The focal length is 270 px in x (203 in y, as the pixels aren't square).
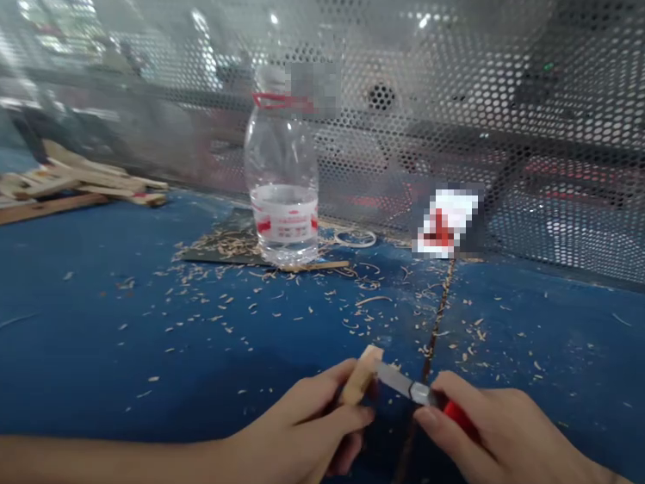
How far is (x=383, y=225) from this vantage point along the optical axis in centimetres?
59.9

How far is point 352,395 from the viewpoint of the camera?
0.616ft

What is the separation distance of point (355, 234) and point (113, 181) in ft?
2.040

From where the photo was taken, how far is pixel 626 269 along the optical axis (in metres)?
0.472

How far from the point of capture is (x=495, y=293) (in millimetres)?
387

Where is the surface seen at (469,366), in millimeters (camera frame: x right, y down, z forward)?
(168, 190, 266)

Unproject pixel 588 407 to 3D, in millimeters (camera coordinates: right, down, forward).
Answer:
(286, 236, 219)

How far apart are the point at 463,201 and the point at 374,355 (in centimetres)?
40.9

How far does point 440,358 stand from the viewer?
278 mm

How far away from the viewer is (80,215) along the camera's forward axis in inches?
25.90

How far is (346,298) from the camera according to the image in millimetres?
379

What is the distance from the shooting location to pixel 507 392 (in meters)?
0.169

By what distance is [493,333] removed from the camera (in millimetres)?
311

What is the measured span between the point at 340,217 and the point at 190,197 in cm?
38.0

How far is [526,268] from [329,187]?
1.919ft

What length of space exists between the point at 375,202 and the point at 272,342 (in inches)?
21.48

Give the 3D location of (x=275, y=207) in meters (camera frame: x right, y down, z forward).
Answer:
(-0.059, -0.058, 0.384)

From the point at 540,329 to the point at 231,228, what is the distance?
587mm
